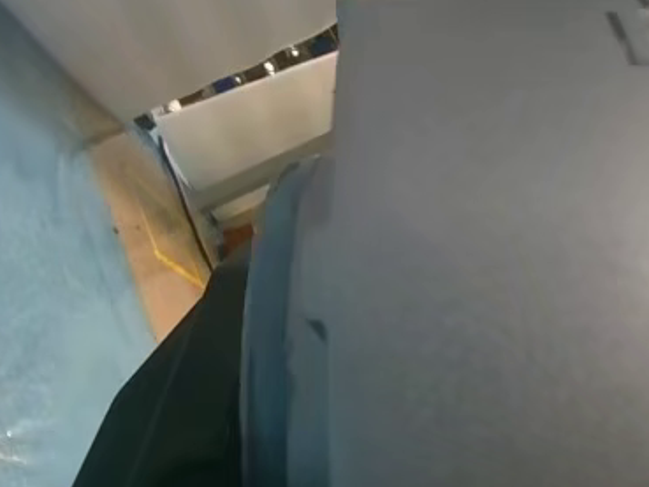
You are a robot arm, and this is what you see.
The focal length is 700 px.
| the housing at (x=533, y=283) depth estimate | 6 centimetres |
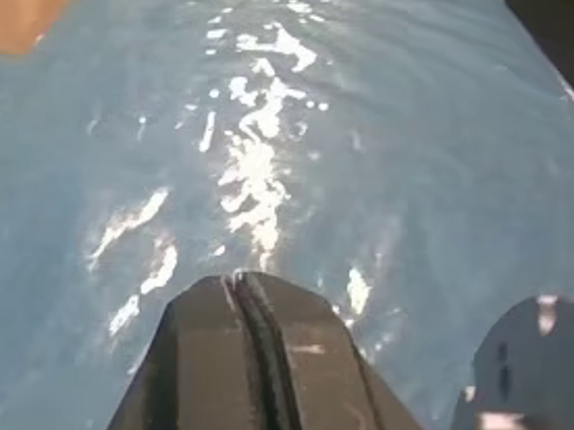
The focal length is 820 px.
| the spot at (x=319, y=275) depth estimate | 32 centimetres |
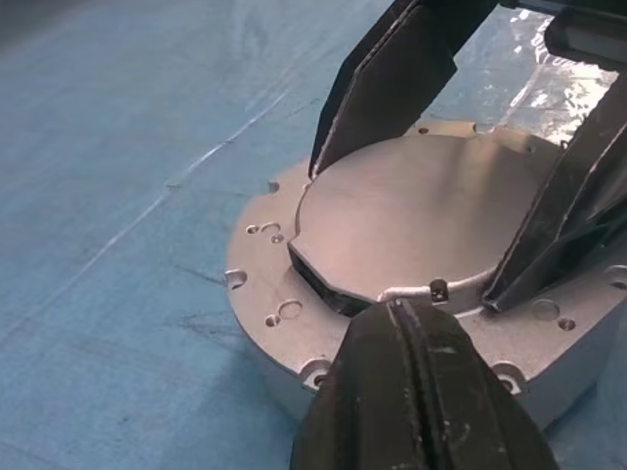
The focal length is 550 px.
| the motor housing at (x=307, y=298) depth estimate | 12 centimetres |
